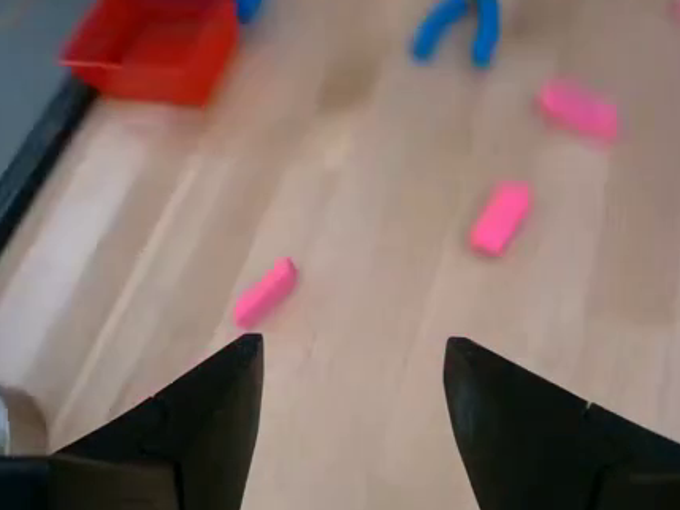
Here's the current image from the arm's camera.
<question>Which sits further from the lens, the point at (72, 472) or the point at (431, 117)? Answer in a sentence.</question>
<answer>Between the point at (431, 117) and the point at (72, 472), the more distant from the lens is the point at (431, 117).</answer>
<question>Figure out the depth difference between the point at (378, 40) and the closer point at (100, 475)
I need it in millimeters. A rough figure will do. Answer in a sentence.</question>
<answer>How much farther the point at (378, 40) is than the point at (100, 475) from the camera: 434 mm.</answer>
<question>What's the depth of the point at (668, 270) in this frame? I need it in millimeters. A rough figure will do. Answer in a sentence.</question>
<answer>By my estimate, the point at (668, 270) is 327 mm from the camera.</answer>
<question>Next: the point at (606, 254) or the point at (62, 27), which is closer to the camera? Answer in a sentence.</question>
<answer>Of the point at (606, 254) and the point at (62, 27), the lower depth value goes to the point at (606, 254).</answer>
